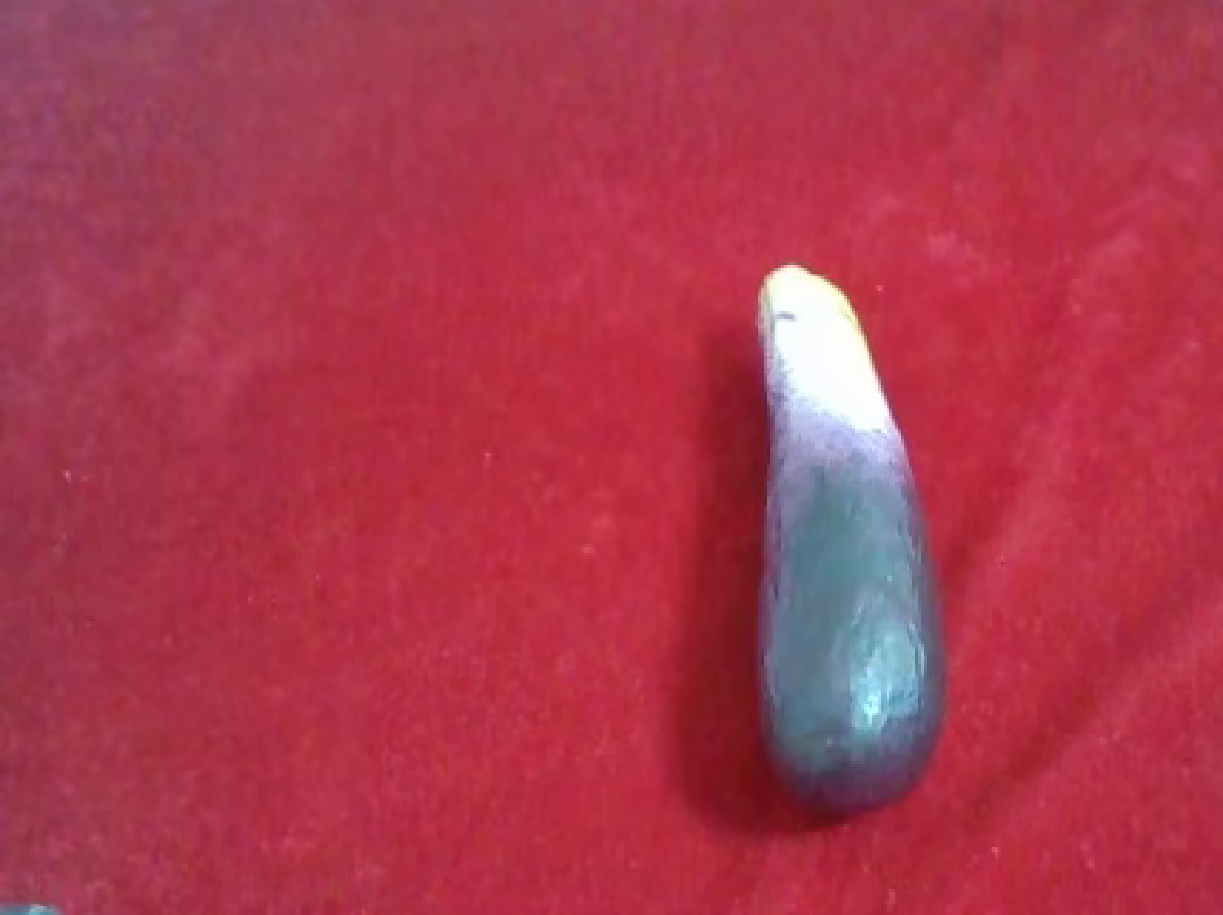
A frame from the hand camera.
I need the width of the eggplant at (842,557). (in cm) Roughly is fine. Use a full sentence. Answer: To fit around the eggplant at (842,557), the fingers should spread 4 cm.
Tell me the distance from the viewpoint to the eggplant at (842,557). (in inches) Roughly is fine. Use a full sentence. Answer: Relative to the camera, the eggplant at (842,557) sits at a depth of 15 in.
